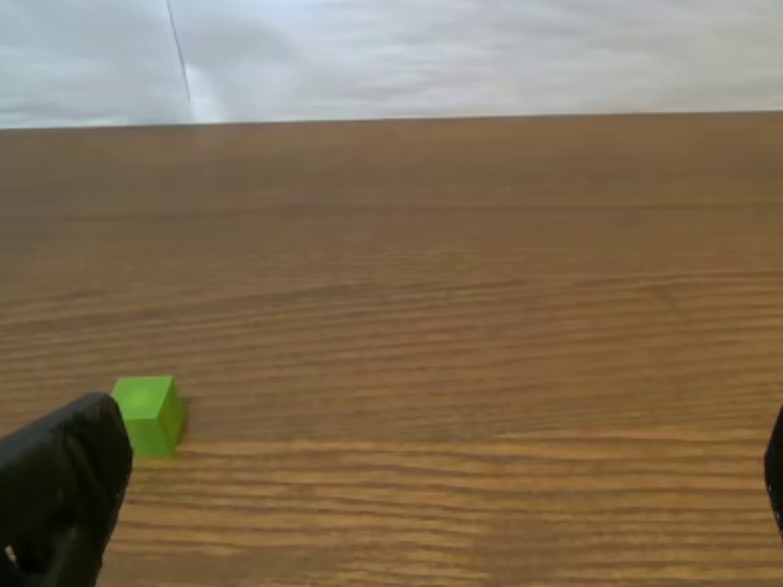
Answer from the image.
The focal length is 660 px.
How far away does the green cube sit from the point where this was shot? Answer in a sentence.
Answer:
That's 0.304 metres.
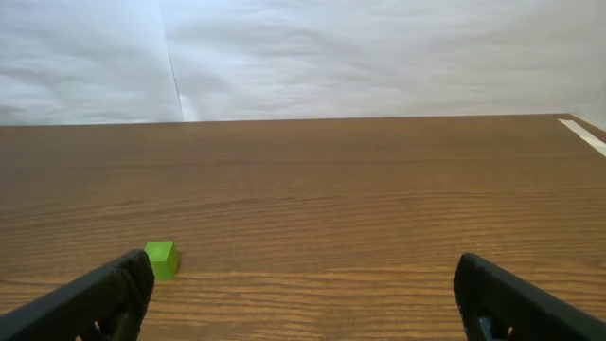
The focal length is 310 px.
How far away does the green cube sit from the point where this was shot? Answer in a sentence.
Answer:
That's 0.304 metres.
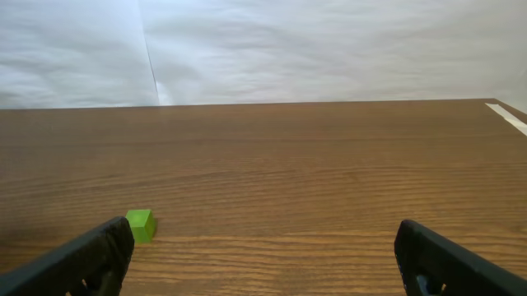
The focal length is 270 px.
How far away does the green cube sit from the point where this was shot? Answer in a sentence.
Answer:
That's 0.304 metres.
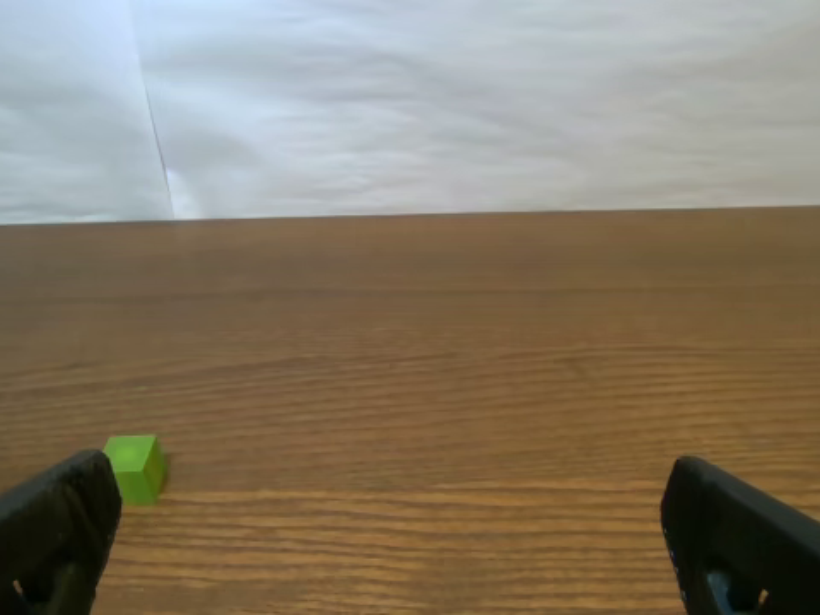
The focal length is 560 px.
How far away does the green cube sit from the point where this was shot? Answer in a sentence.
Answer:
That's 0.304 metres.
